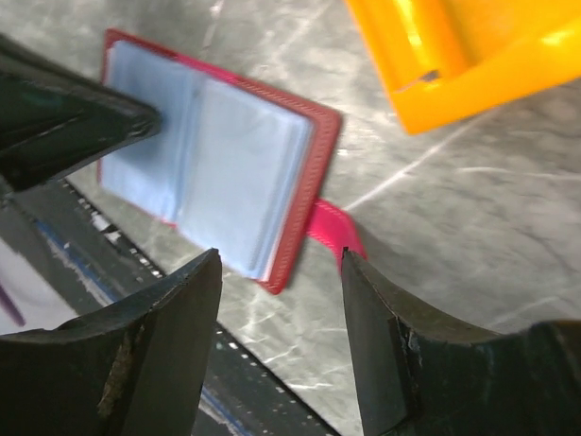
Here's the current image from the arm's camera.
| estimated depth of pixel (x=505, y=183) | 14.3 centimetres |
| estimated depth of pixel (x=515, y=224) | 14.5 centimetres |
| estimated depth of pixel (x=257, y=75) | 18.2 centimetres |
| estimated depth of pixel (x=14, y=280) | 39.0 centimetres |
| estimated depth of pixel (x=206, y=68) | 19.2 centimetres |
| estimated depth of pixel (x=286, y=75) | 17.4 centimetres |
